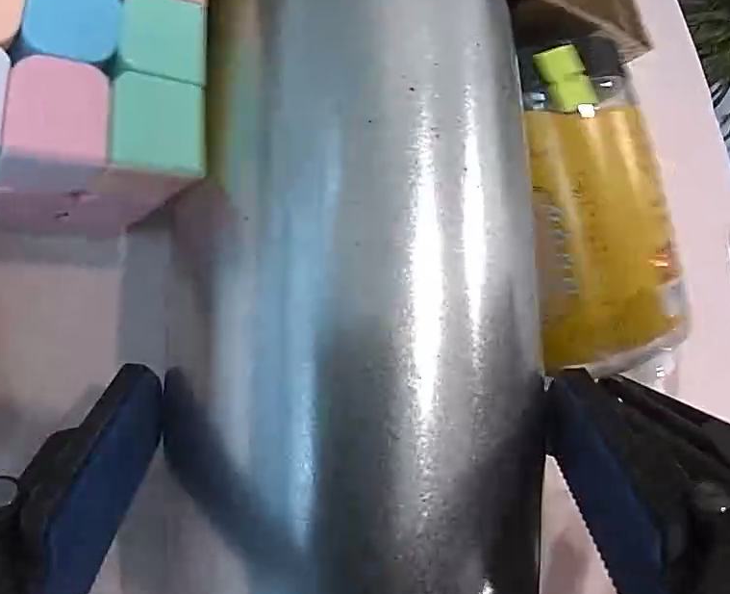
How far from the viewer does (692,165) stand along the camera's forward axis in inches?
22.01

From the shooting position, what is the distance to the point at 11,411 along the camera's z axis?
13.7 centimetres

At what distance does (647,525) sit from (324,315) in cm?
6.5

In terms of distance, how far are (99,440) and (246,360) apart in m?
0.031

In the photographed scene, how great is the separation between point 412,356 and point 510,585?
0.052 m

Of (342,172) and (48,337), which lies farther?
(48,337)

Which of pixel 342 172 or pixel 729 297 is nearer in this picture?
pixel 342 172

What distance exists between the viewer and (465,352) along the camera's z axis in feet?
0.354

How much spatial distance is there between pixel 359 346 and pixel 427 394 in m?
0.015

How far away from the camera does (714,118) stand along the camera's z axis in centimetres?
67.0

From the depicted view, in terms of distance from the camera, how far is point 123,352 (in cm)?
16.2

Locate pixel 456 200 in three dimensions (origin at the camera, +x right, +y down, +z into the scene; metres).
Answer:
(0.018, -0.018, 0.111)

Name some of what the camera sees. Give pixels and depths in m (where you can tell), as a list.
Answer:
- pastel puzzle cube [56, 70]
- pale table [41, 297]: 0.146 m
- yellow jar [604, 219]

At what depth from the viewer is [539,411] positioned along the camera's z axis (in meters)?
0.116

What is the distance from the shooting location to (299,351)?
0.105 meters

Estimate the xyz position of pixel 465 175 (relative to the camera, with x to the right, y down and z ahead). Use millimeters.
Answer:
(20, -24, 114)

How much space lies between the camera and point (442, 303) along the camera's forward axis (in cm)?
10.7
